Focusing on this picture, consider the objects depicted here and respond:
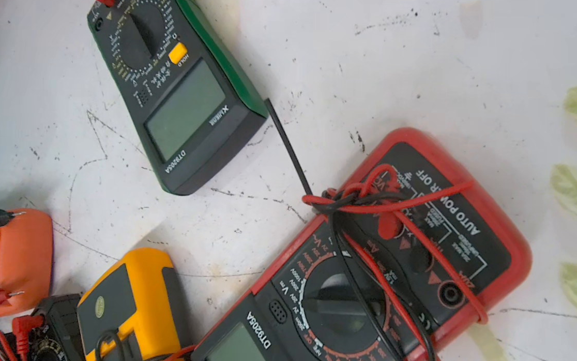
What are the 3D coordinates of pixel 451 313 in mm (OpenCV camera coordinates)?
(72, 54, 140)

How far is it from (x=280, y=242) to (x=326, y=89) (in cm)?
9.6

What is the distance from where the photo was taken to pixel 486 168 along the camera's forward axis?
0.170 metres

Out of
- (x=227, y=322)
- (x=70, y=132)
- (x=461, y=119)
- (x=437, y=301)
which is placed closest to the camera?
(x=437, y=301)

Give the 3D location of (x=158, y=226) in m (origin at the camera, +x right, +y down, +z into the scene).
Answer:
(-0.097, 0.034, 0.284)

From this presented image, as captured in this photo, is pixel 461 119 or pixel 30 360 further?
pixel 30 360

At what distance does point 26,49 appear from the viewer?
15.65 inches

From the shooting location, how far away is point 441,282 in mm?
143

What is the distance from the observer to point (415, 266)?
0.143 meters

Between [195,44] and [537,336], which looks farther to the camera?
[195,44]

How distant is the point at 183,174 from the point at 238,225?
4.7 centimetres

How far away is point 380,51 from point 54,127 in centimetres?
31.1

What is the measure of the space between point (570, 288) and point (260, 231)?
179 mm

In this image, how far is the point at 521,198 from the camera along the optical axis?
16.0 cm

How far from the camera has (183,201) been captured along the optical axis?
0.900 ft

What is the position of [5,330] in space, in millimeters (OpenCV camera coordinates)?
(-265, 135, 369)

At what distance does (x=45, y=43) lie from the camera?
15.06 inches

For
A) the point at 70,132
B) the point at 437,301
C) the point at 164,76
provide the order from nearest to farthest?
1. the point at 437,301
2. the point at 164,76
3. the point at 70,132

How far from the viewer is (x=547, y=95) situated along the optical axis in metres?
0.160

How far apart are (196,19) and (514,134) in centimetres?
21.4

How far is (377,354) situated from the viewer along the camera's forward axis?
15.5 cm

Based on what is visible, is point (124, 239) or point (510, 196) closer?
point (510, 196)

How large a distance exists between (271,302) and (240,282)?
5.7 cm
